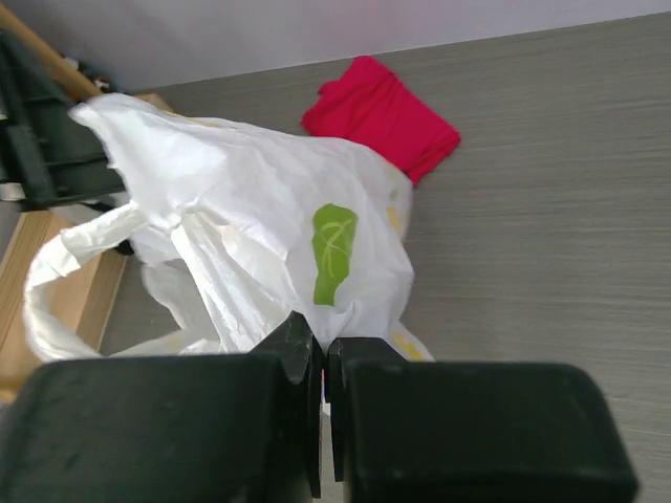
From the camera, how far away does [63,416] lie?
3.2 cm

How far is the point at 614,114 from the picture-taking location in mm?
529

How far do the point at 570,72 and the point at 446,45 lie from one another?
0.624 ft

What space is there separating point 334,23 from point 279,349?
2.217ft

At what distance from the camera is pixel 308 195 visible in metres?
0.13

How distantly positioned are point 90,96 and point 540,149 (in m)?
0.76

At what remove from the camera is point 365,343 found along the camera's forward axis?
0.09 metres

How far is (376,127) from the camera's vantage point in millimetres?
614

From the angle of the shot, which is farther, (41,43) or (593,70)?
(41,43)

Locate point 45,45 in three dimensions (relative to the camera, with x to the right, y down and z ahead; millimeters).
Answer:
(-470, -331, 655)

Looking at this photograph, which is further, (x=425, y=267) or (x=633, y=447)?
(x=425, y=267)

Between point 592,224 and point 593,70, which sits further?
point 593,70

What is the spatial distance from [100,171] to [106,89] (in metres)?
0.67

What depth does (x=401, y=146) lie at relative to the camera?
59.3 cm

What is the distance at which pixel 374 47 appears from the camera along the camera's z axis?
0.68m

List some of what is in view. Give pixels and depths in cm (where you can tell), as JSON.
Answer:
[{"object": "bag", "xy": [263, 220]}, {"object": "crimson cloth", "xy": [383, 116], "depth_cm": 61.6}]

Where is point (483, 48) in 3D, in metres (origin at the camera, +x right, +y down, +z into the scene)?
(0.225, -0.311, 0.625)

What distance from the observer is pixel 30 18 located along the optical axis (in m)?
0.72
